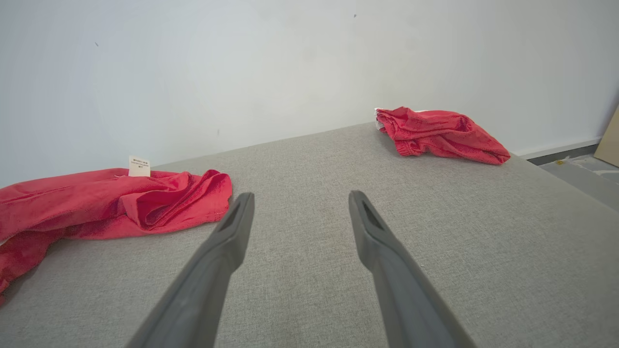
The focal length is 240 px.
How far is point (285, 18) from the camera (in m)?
0.515
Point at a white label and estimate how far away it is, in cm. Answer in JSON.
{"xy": [138, 163], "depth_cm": 31.3}
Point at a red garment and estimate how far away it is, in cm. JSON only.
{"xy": [441, 132], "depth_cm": 30.3}
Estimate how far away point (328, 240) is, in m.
0.232
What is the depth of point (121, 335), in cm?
18.3
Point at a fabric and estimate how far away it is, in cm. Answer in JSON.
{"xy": [508, 236], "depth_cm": 21.1}
